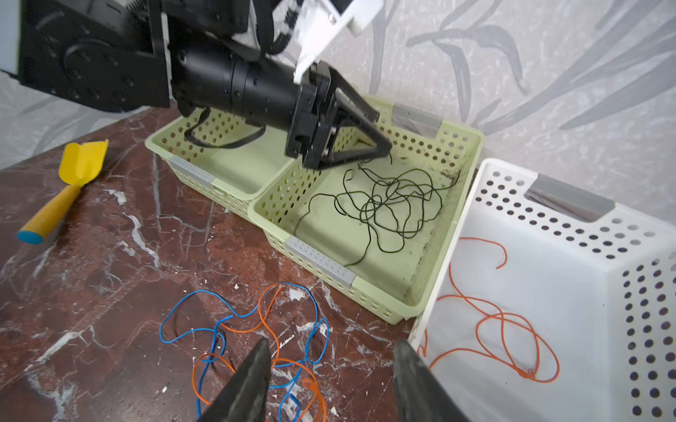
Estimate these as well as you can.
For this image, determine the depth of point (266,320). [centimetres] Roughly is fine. 28
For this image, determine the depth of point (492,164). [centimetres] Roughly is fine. 32
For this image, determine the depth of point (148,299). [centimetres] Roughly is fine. 30
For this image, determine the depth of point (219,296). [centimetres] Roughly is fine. 30
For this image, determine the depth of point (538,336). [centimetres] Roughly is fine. 26
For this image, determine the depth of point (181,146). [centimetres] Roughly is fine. 39
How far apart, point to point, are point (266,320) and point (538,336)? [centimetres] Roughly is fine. 31
